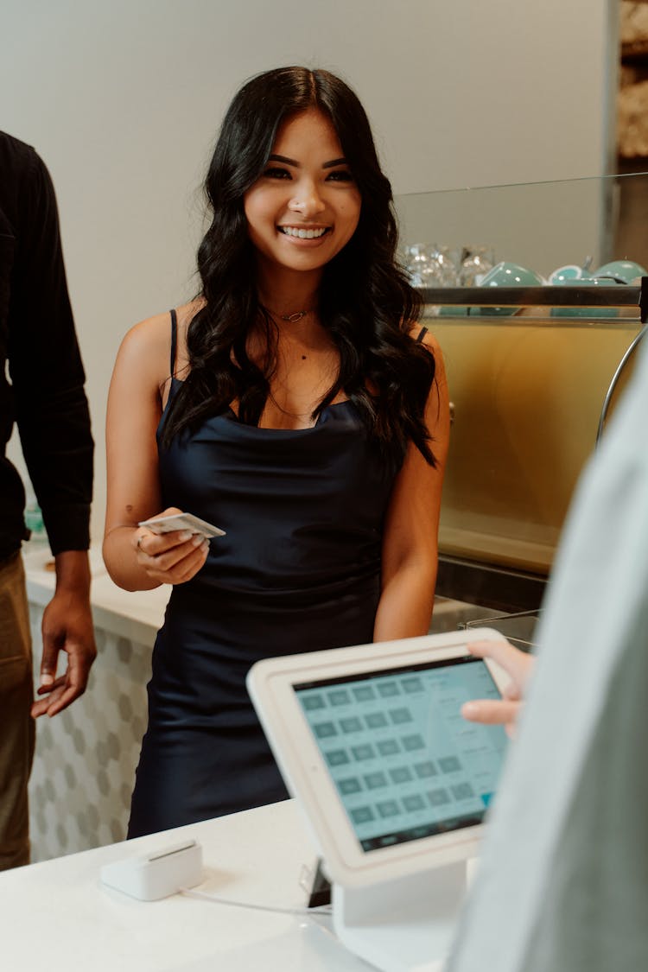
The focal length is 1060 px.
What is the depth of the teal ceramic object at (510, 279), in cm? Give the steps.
Edges: (475, 284), (541, 284)
True size ≈ 11.4 cm
Size in the image = 541 − 475 = 66 px
Depth = focal length × true size ÷ size in the image = 1060 × 11.4 ÷ 66 = 183.1 cm
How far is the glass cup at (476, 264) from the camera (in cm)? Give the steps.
Edges: (476, 246), (476, 286)
True size ≈ 7.3 cm
Size in the image = 286 − 246 = 40 px
Depth = focal length × true size ÷ size in the image = 1060 × 7.3 ÷ 40 = 193.4 cm
